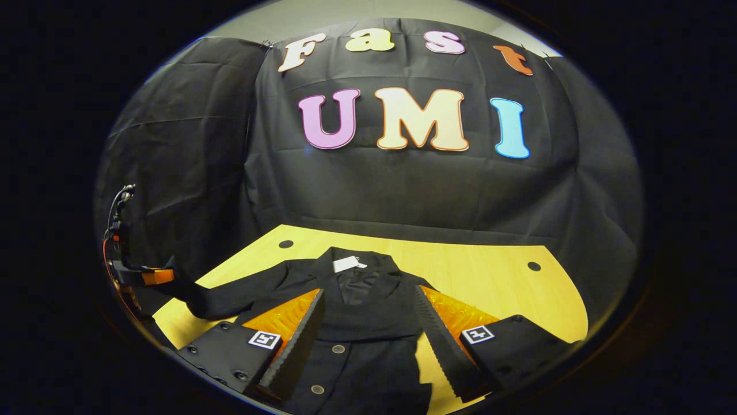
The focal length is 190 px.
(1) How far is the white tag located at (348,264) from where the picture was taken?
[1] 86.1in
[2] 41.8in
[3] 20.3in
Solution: 3
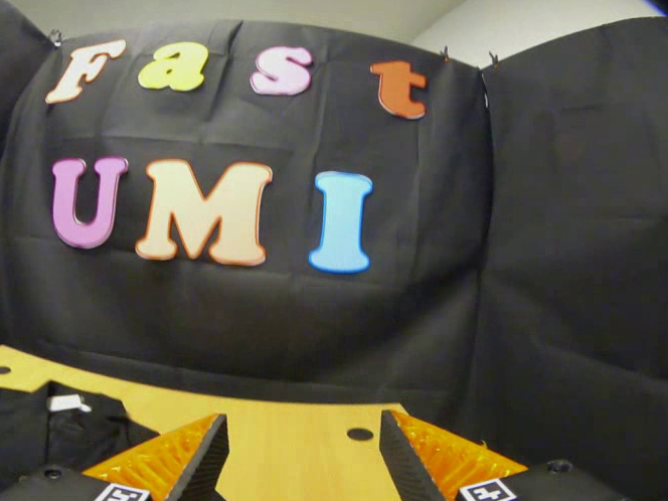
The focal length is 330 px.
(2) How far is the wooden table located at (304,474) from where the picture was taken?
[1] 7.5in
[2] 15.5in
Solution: 2
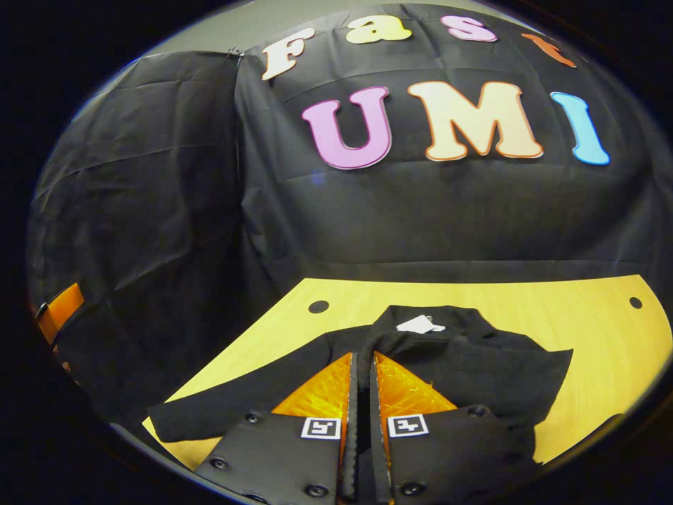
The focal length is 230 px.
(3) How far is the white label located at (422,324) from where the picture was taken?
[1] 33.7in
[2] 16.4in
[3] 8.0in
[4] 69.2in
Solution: 2
